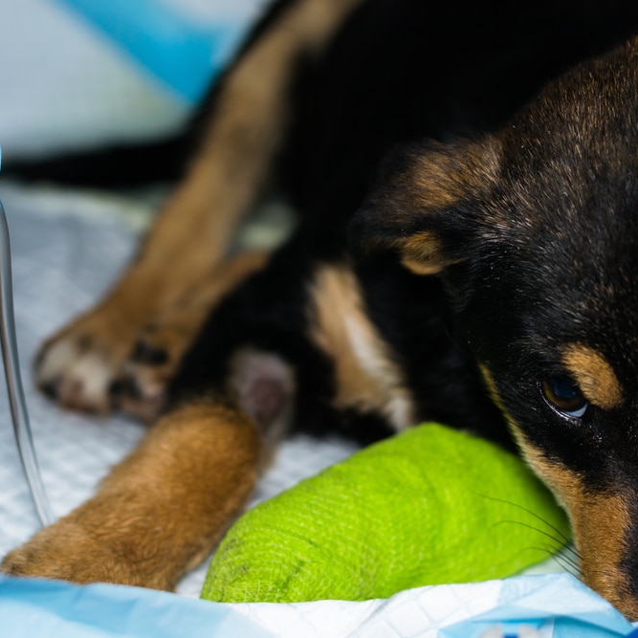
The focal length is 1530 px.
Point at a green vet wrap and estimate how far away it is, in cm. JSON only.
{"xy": [390, 524], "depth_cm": 35.1}
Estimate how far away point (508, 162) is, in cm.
36.2
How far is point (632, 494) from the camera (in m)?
0.332
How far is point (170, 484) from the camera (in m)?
0.382
